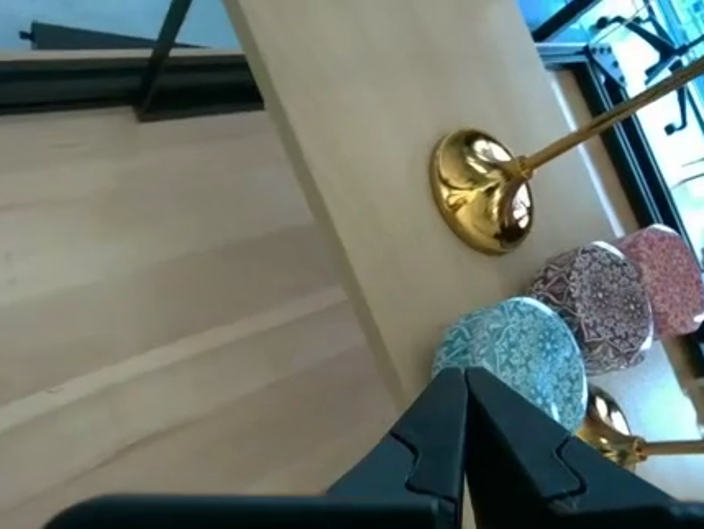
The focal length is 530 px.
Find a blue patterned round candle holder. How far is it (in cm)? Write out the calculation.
Position in the image: (512, 339)
Edges: (453, 324), (585, 378)
Size in pixels = √((585 - 453)² + (378 - 324)²) = 143 px
Physical size ≈ 5.9 cm
Depth = focal length × physical size / size in pixels = 530 × 5.9 / 143 = 21.9 cm
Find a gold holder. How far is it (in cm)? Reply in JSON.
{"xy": [480, 176], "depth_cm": 25.5}
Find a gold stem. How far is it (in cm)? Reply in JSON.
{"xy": [637, 104], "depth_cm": 20.3}
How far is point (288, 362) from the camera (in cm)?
34.3
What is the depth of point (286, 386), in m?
0.338
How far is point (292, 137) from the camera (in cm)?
21.4
